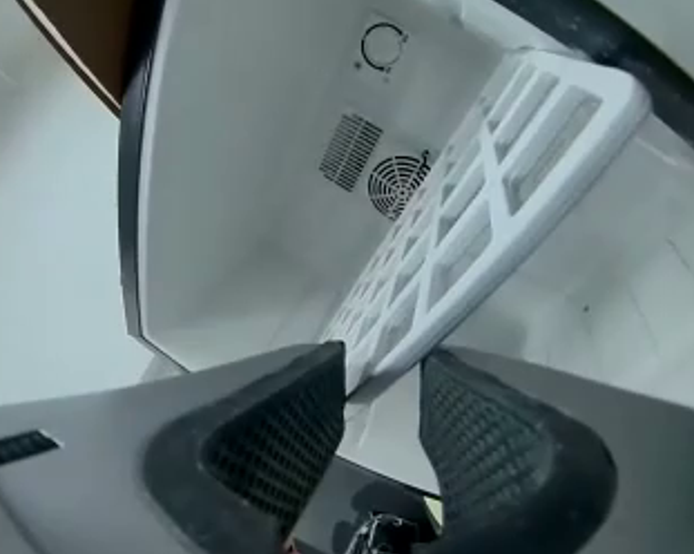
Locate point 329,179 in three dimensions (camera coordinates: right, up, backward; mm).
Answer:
(-22, 108, -372)

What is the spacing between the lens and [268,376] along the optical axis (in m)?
0.091

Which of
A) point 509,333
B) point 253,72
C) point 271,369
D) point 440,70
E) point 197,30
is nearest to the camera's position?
point 271,369

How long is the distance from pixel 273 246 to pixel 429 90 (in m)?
0.282

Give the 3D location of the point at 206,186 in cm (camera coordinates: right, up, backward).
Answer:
(-11.0, 6.5, -24.8)

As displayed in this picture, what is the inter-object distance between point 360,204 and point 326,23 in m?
0.201

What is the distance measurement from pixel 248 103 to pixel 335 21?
110 millimetres

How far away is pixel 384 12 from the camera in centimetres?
23.3

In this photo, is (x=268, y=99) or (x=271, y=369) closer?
(x=271, y=369)

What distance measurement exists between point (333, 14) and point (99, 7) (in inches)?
7.38

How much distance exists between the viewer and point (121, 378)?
1192 millimetres

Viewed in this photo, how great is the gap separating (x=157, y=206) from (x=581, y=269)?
1.359ft

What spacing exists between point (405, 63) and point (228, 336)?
0.326m

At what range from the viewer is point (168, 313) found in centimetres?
33.1

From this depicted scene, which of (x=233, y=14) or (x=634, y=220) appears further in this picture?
(x=634, y=220)

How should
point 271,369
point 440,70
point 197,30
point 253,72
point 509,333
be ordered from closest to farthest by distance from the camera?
point 271,369, point 197,30, point 253,72, point 440,70, point 509,333

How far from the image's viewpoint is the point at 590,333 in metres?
0.318

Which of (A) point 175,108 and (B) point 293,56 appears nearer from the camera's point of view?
(A) point 175,108

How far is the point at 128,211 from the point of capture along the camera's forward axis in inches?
8.02

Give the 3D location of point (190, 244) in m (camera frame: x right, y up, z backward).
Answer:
(-0.137, 0.023, -0.289)

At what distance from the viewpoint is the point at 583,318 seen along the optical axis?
335 millimetres

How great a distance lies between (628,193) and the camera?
26.3 cm

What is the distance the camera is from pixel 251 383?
0.086m
